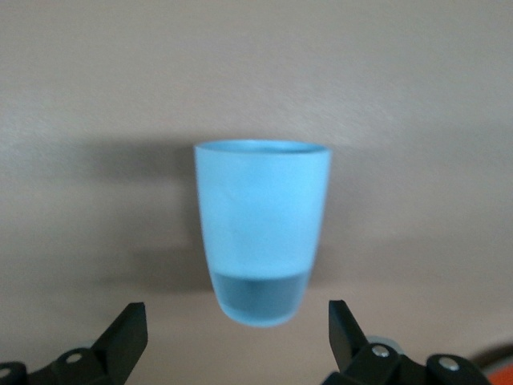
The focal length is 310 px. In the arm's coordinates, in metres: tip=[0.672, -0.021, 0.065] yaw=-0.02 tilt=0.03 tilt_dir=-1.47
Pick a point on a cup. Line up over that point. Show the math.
Cup: pixel (264, 228)
Spot straight below the gripper: (238, 298)
Error right in the picture ≈ 0.014 m
Error up in the picture ≈ 0.043 m
Picture right, in the arm's axes = (cos(yaw), sin(yaw)) = (cos(-0.02), sin(-0.02)) = (1.000, -0.020)
Picture up, in the arm's axes = (-sin(yaw), cos(yaw)) = (0.020, 1.000)
Move = error right · picture right + error up · picture up = 0.014 · (1.000, -0.020) + 0.043 · (0.020, 1.000) = (0.015, 0.043) m
Target = tip + move = (0.672, -0.021) + (0.015, 0.043) = (0.687, 0.022) m
Distance to move = √(0.015² + 0.043²) = 0.046 m
Lined up already (within 0.02 m)? 0.046 ≥ 0.02, so no
